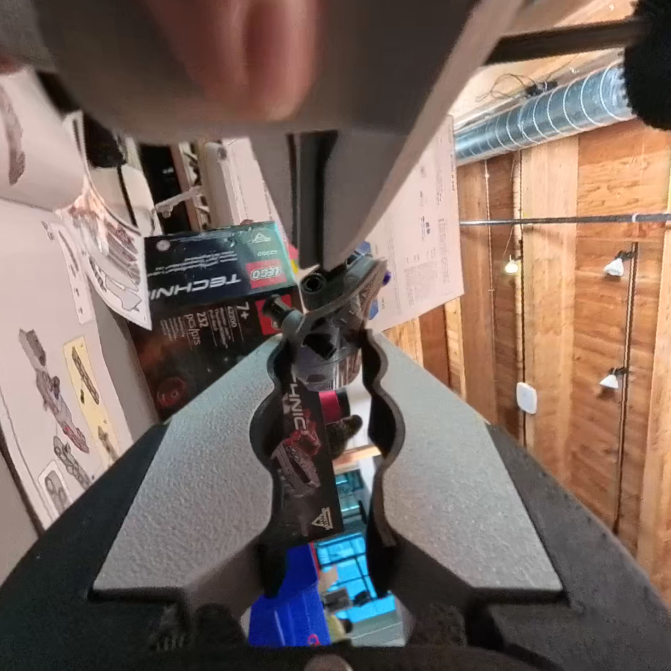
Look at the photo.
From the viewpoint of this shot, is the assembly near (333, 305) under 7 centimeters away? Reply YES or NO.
NO
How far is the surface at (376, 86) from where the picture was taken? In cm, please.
6.6
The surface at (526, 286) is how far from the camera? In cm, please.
373.3
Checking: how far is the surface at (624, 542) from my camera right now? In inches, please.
142.7
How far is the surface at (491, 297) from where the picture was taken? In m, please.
4.965
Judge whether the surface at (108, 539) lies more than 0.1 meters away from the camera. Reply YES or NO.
NO
